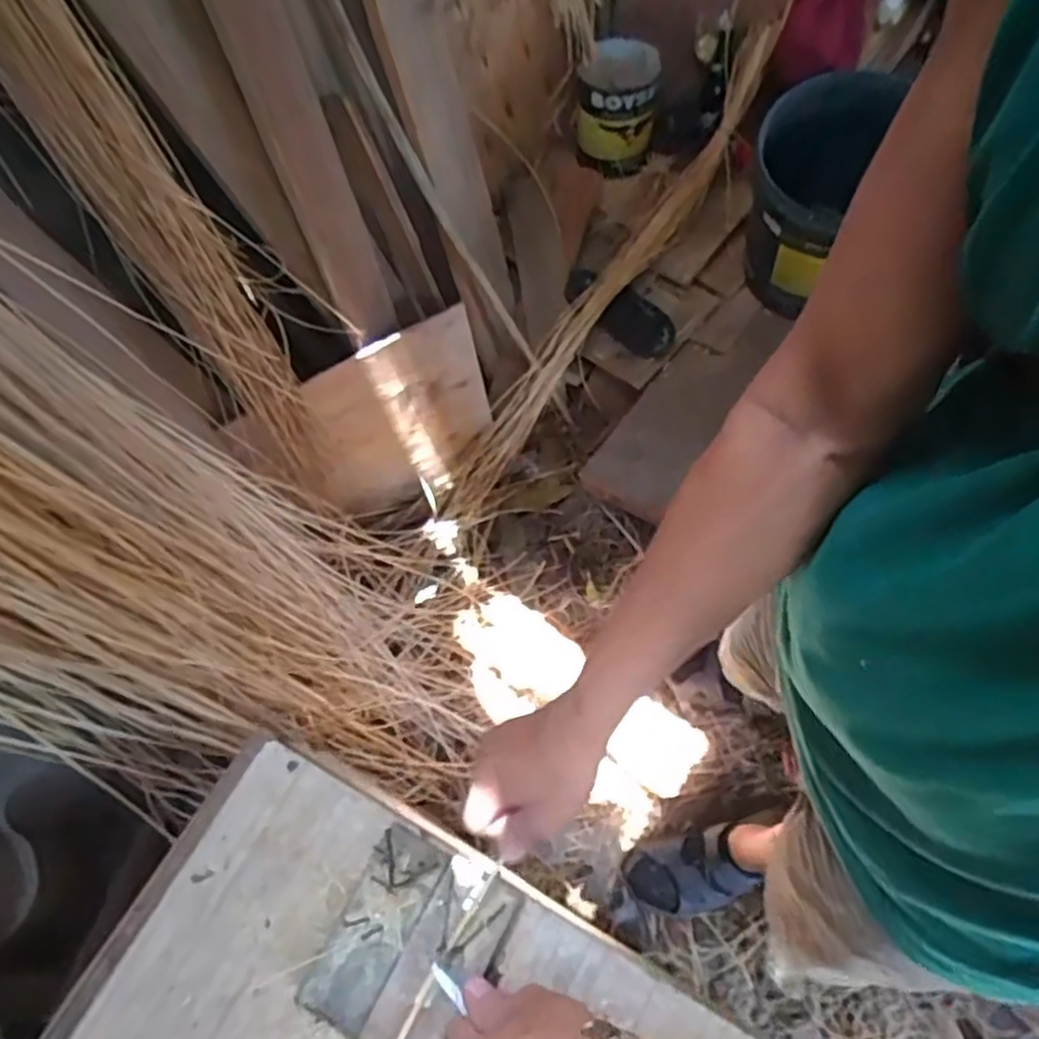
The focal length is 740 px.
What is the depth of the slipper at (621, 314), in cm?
139.8
